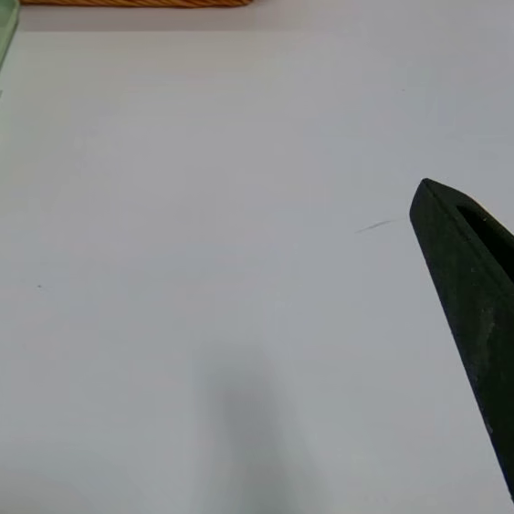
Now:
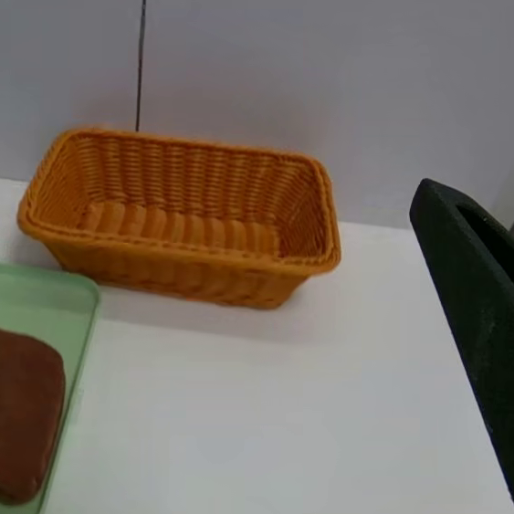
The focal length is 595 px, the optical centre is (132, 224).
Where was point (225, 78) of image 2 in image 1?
out of view
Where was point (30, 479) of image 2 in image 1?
out of view
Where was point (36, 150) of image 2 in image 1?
out of view
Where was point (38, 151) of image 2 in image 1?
out of view
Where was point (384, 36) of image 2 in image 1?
out of view
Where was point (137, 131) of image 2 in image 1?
out of view
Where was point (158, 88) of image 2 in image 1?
out of view
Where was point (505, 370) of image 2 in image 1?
on the gripper
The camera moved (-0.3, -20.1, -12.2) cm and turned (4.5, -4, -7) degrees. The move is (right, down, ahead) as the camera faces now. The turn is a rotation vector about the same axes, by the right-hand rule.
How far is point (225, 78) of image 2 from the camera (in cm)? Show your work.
Match in image 1: out of view, so can't triangulate
Estimated depth ≈ 61.1 cm
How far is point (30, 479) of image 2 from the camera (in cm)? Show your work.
Match in image 1: out of view, so can't triangulate
Estimated depth ≈ 39.2 cm
